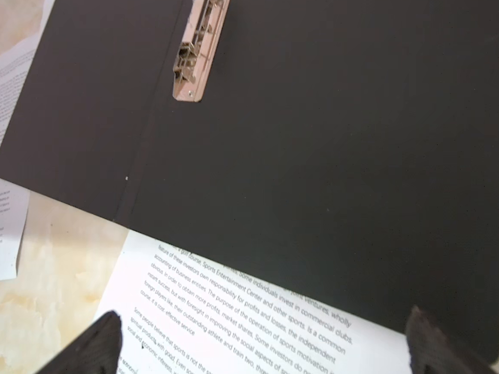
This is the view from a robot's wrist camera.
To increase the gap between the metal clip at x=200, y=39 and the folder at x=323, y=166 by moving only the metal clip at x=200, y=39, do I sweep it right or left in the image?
Left
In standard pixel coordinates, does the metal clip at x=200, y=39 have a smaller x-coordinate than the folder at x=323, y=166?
Yes
